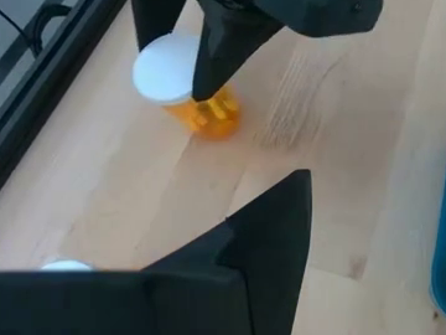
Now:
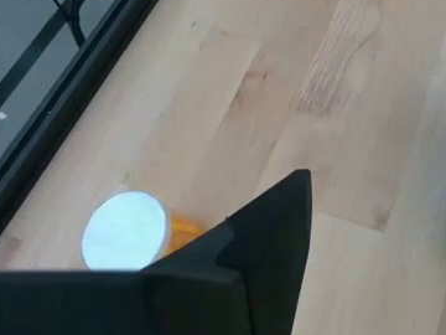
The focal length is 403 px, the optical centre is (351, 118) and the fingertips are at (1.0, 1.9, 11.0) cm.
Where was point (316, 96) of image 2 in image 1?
[282, 129]
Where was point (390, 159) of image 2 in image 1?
[365, 197]
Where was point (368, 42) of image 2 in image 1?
[337, 66]
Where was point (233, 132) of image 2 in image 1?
[191, 175]
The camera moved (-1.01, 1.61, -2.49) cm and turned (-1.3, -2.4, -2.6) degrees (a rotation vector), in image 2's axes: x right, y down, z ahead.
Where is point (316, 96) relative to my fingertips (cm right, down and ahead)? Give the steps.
Match in image 1: (282, 129)
Lens distortion: small
Without the rotation = (282, 129) rotated by (1.3, 2.4, 2.6) degrees = (299, 117)
Disparity in y = 117 - 96 = 21 px
Pixels from centre = 117 - 118 = -1 px
Depth = (focal length * move down - pixels from centre * move ahead) / disparity = (403 * 1.61 - (-1) * (-2.49)) / 21 = (648.83 - 2.49) / 21 = 646.34 / 21 = 30.8 cm
Right of the camera = (x - centre x) * depth / focal length = (316 - 351) * 30.8 / 403 = -2.7 cm
Down from the camera = (y - centre y) * depth / focal length = (96 - 118) * 30.8 / 403 = -1.7 cm
Offset = (right, down, depth) - fingertips = (-2.7, -1.7, 30.8) - (1.0, 1.9, 11.0) = (-3.7, -3.6, 19.8) cm
Between the fingers? no
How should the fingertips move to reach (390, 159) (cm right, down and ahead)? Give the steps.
Match in image 1: (365, 197)
Lens distortion: small
Without the rotation = (365, 197) rotated by (1.3, 2.4, 2.6) degrees = (378, 189)
Disparity in y = 189 - 159 = 30 px
Pixels from centre = 189 - 118 = 71 px
Depth = (focal length * move down - pixels from centre * move ahead) / disparity = (403 * 1.61 - 71 * (-2.49)) / 30 = (648.83 - (-176.79)) / 30 = 825.62 / 30 = 27.5 cm
Right of the camera = (x - centre x) * depth / focal length = (390 - 351) * 27.5 / 403 = 2.7 cm
Down from the camera = (y - centre y) * depth / focal length = (159 - 118) * 27.5 / 403 = 2.8 cm
Offset = (right, down, depth) - fingertips = (2.7, 2.8, 27.5) - (1.0, 1.9, 11.0) = (1.7, 0.9, 16.5) cm
Between the fingers? no
